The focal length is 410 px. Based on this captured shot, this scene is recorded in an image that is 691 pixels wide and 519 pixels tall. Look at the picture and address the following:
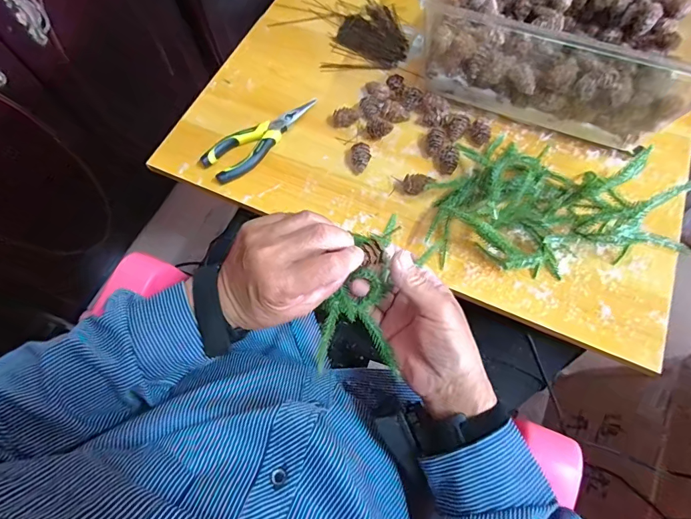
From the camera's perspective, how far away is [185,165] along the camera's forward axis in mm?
489

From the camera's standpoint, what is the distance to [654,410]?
0.587 metres

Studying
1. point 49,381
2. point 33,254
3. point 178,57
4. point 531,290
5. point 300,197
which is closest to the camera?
point 49,381

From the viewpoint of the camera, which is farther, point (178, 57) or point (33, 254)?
point (178, 57)

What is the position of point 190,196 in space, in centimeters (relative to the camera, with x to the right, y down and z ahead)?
(-40.4, -16.7, 103.4)

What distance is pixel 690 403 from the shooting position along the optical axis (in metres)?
0.540

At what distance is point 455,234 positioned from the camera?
0.447 m

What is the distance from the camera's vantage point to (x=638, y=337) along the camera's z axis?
15.89 inches

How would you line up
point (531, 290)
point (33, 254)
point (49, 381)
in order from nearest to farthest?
point (49, 381), point (531, 290), point (33, 254)

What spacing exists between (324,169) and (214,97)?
0.599 feet

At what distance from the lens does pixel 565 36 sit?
420 mm

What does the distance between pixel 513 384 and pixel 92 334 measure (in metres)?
0.404

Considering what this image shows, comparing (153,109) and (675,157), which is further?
(153,109)

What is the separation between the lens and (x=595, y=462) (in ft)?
2.070

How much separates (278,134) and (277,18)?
0.716 feet

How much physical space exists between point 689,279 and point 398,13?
2.651 feet

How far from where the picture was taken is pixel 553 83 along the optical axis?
0.437 metres

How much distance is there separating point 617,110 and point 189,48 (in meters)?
0.860

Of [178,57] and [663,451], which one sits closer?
[663,451]

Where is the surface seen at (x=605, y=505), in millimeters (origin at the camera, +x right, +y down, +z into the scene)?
(357, 337, 592)

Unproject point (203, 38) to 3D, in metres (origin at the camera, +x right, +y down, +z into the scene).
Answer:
(-0.318, -0.496, 0.868)

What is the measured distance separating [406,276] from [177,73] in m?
0.861

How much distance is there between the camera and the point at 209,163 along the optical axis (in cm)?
48.2
